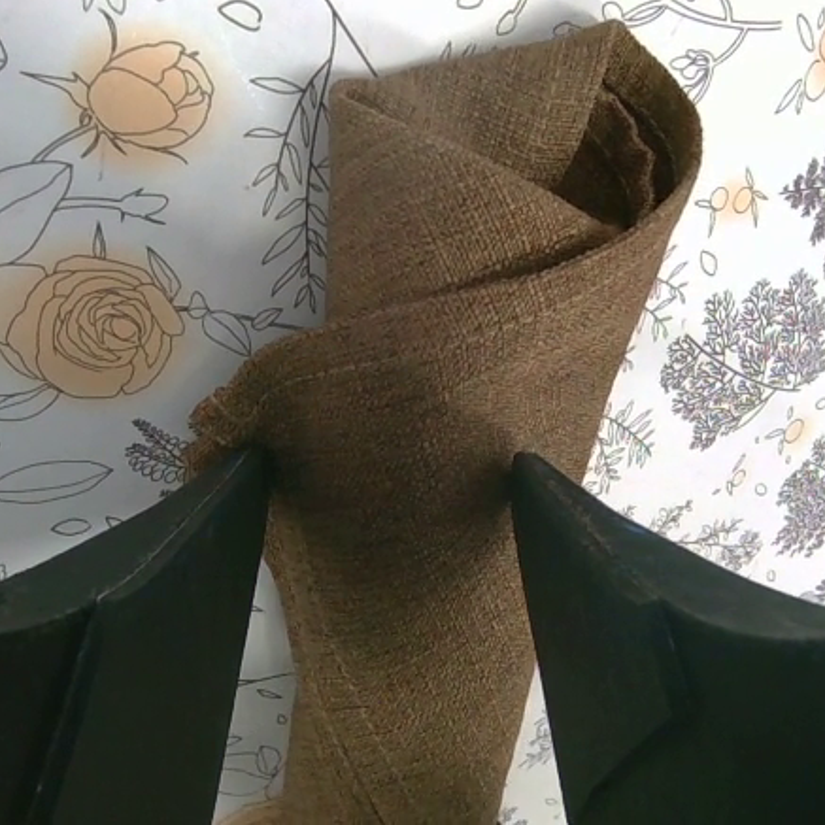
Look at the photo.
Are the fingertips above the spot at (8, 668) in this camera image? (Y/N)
Y.
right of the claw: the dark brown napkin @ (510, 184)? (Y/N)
Y
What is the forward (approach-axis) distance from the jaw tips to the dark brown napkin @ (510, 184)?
22 millimeters from the fingertips.
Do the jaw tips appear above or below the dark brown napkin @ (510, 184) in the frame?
The jaw tips appear below the dark brown napkin @ (510, 184) in the frame.
